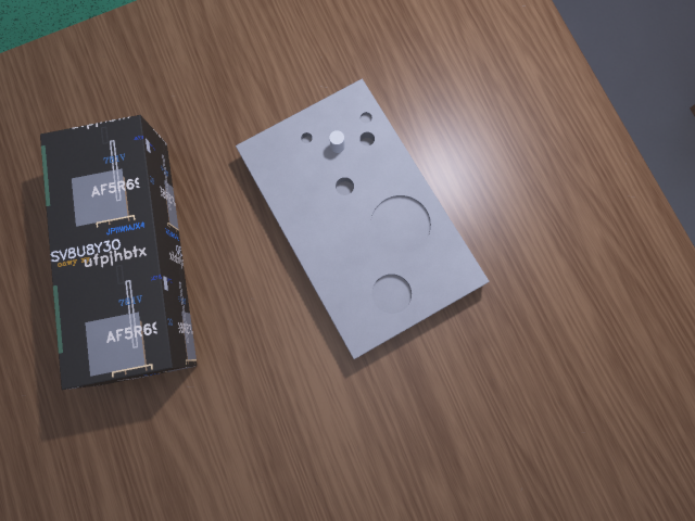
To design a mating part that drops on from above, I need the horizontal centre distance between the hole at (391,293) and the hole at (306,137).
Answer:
roughly 16.0 cm
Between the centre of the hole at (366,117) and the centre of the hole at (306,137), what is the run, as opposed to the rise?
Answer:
roughly 5.7 cm
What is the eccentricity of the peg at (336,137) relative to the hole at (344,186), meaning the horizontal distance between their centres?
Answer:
roughly 3.8 cm
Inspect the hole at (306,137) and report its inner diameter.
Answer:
roughly 1.0 cm
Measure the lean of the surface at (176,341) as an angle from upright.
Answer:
roughly 0°
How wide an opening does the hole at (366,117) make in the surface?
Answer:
roughly 1.1 cm
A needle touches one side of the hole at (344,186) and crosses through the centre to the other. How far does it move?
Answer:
roughly 1.7 cm
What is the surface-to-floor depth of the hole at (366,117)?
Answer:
roughly 0.5 cm
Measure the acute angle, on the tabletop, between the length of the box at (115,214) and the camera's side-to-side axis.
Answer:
roughly 79°
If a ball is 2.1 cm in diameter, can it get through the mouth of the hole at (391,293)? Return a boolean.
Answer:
true
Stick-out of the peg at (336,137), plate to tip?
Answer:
roughly 1.9 cm
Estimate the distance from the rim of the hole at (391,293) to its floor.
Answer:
roughly 0.5 cm
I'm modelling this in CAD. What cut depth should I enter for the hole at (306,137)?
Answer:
roughly 0.8 cm
